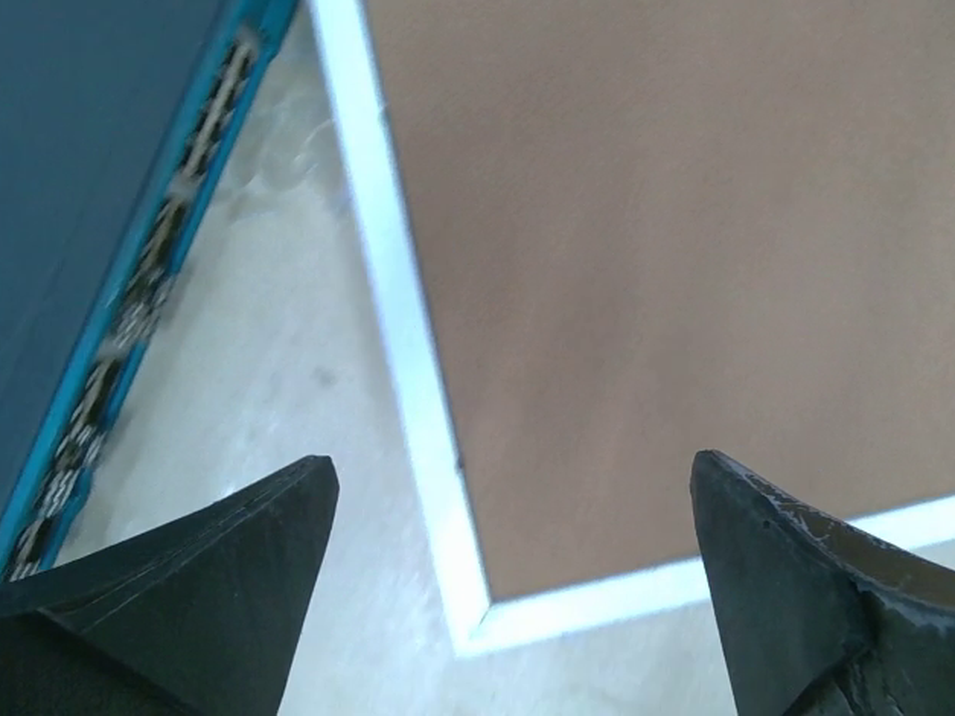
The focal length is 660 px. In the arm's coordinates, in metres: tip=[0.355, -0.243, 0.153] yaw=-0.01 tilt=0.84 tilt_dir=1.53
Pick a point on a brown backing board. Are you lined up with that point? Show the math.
Brown backing board: pixel (768, 197)
Where the gripper would land if lowered vertically: (517, 418)
Offset right in the image: about 0.104 m
Offset up in the image: about 0.093 m
Image right, in the arm's axes = (cos(yaw), sin(yaw)) = (cos(-0.01), sin(-0.01)) = (1.000, -0.010)
Image up, in the arm's axes = (-sin(yaw), cos(yaw)) = (0.010, 1.000)
Move = offset right * image right + offset up * image up = 0.104 * (1.000, -0.010) + 0.093 * (0.010, 1.000) = (0.105, 0.092) m
Goal = tip + move = (0.355, -0.243) + (0.105, 0.092) = (0.460, -0.151) m
Length of the move = sqrt(0.105^2 + 0.092^2) = 0.140 m
Lined up (within 0.02 m)? 0.140 >= 0.02, so no
